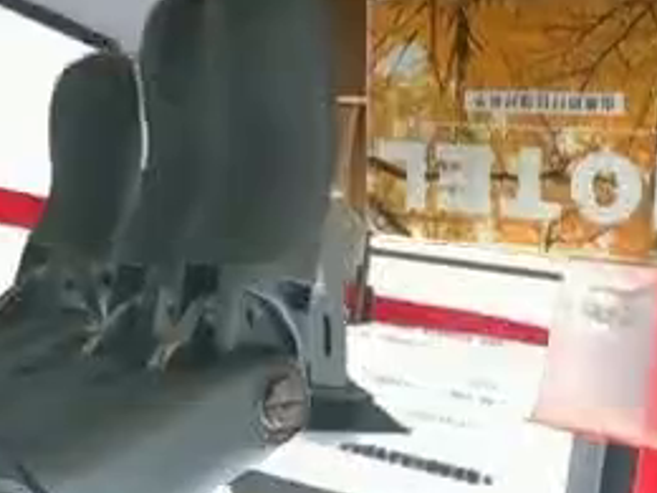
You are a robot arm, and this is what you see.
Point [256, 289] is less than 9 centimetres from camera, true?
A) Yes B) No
B)

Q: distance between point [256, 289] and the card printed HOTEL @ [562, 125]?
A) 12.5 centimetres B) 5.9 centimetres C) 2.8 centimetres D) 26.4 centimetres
B)

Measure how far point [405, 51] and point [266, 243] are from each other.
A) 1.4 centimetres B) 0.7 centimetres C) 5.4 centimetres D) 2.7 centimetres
C)

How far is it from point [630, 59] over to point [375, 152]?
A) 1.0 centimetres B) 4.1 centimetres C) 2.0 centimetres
B)

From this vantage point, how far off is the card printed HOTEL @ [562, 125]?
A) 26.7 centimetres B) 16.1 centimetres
B)

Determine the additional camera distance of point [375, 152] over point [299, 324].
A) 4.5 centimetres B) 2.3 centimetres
A)

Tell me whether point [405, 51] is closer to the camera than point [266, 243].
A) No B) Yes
A)

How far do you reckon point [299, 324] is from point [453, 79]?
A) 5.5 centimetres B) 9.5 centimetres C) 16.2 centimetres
A)

